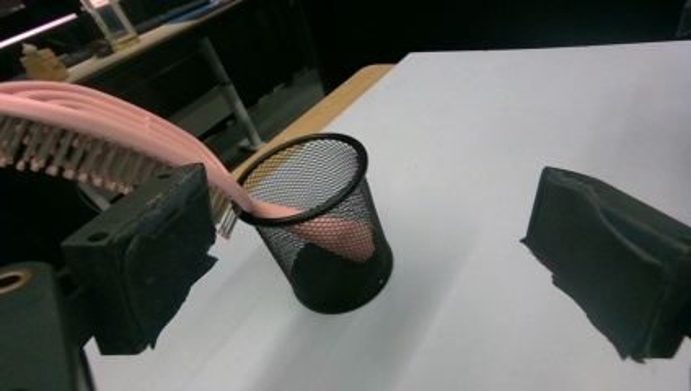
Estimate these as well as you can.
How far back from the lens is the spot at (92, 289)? The range from the camera to the spot at (92, 289) is 6.4cm.
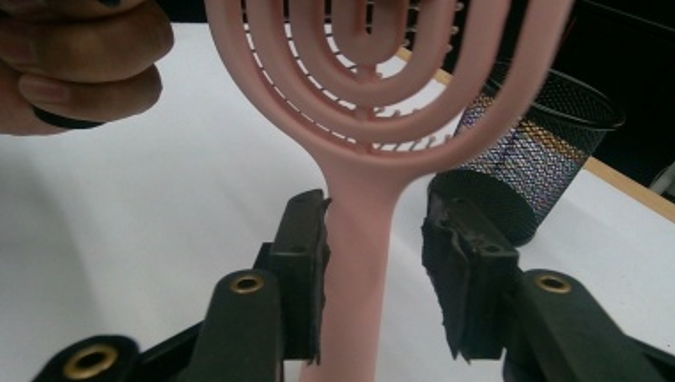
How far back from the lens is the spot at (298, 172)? The range from the camera to the spot at (298, 172) is 27.6cm.
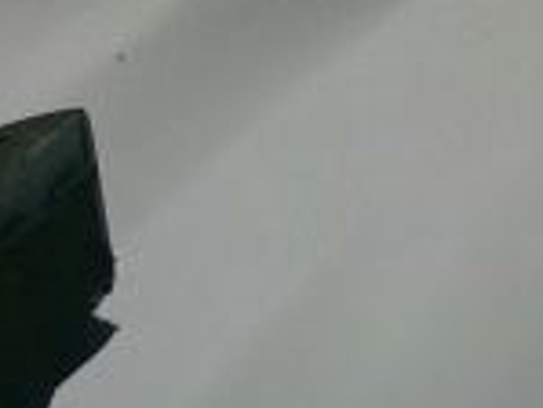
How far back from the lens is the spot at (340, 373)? The range from the camera to the spot at (340, 373) is 16.0cm.
